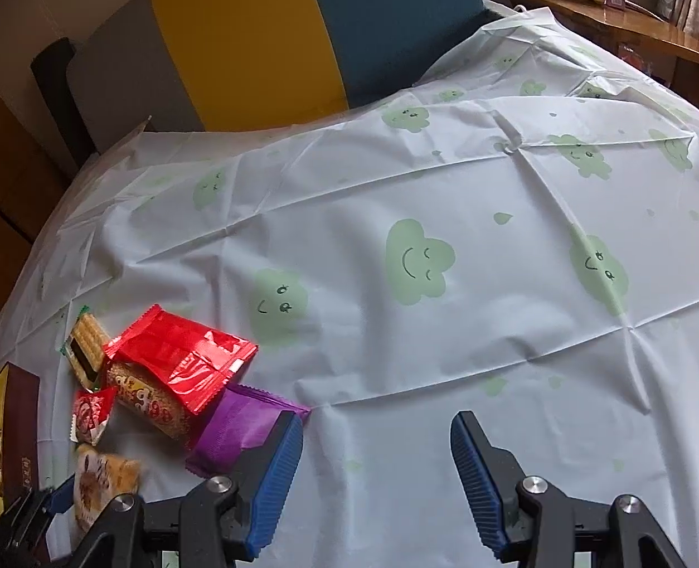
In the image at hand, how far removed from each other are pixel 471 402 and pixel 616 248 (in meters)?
0.148

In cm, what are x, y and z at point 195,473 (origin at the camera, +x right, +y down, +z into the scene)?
(-9.1, 10.5, 16.0)

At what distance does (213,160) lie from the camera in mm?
570

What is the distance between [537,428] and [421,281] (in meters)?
0.110

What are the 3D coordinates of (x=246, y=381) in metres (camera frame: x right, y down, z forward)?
(-0.065, 0.060, 0.202)

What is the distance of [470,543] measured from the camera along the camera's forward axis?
0.394 feet

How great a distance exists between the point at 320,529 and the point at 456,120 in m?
0.339

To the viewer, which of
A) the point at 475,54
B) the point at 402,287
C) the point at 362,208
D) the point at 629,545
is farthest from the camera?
the point at 475,54

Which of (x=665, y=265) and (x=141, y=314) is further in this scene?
(x=141, y=314)

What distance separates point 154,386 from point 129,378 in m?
0.028

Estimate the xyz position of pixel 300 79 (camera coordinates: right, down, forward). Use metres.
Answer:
(-0.123, -0.493, 0.711)

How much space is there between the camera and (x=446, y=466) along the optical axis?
146 millimetres

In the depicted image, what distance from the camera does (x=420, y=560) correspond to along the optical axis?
12.1 centimetres

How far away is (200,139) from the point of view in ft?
2.239

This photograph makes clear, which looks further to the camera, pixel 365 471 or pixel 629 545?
pixel 365 471

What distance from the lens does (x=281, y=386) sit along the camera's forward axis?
19.4 cm

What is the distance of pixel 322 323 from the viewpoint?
21.0 centimetres

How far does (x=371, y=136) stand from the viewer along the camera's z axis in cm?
30.5

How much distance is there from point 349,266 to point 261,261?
0.232 ft

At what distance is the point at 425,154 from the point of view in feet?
0.888

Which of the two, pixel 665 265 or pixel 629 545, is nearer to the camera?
pixel 629 545

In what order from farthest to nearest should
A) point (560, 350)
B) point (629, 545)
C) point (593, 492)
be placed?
point (560, 350), point (593, 492), point (629, 545)

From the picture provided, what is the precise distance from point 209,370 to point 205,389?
0.013m
